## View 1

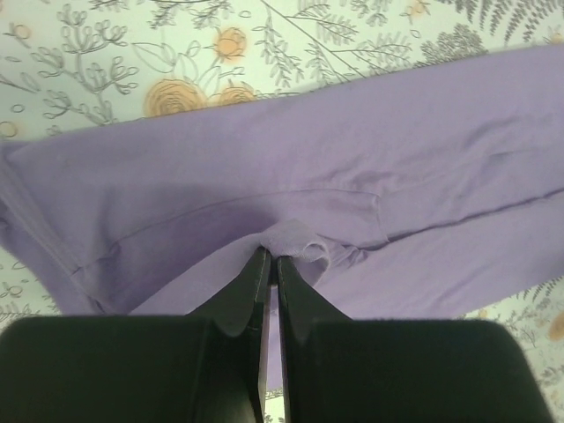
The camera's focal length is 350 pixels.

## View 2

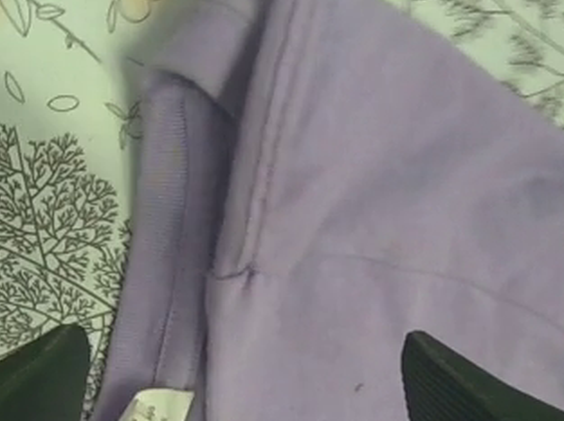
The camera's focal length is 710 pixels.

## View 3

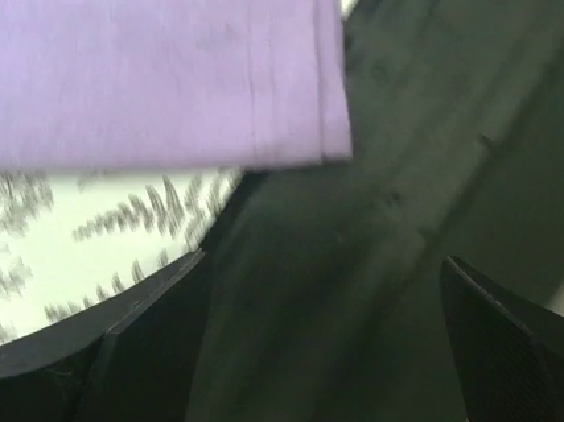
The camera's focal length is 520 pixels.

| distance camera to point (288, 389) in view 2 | 23.2 cm |
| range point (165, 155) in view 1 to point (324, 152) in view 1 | 11.6 cm |
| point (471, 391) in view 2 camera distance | 10.7 cm |
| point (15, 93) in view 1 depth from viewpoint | 19.5 cm |
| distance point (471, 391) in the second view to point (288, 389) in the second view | 13.2 cm |
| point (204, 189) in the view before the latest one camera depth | 19.6 cm |
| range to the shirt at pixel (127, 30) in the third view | 16.0 cm |
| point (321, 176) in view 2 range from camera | 20.6 cm |
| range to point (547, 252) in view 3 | 17.8 cm |
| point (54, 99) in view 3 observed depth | 16.3 cm |
